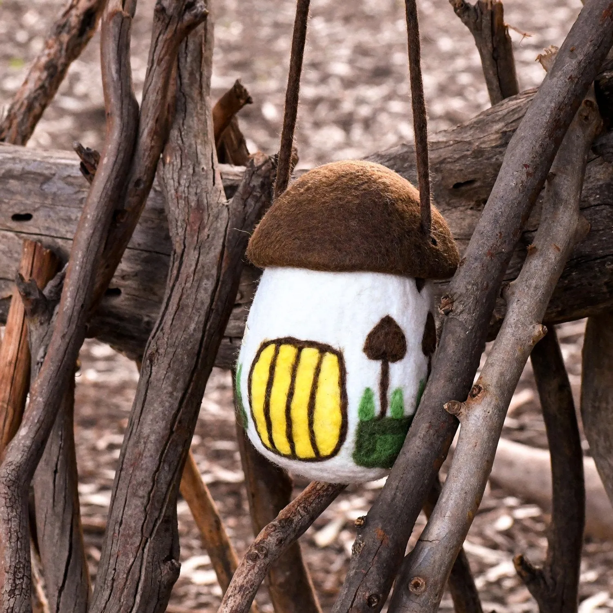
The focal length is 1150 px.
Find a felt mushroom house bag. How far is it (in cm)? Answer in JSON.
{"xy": [341, 322], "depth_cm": 67.7}
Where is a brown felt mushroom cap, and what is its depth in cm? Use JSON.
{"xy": [354, 226], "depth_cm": 67.4}
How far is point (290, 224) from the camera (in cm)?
68.9
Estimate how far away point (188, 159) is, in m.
0.909
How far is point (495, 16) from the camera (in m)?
0.967
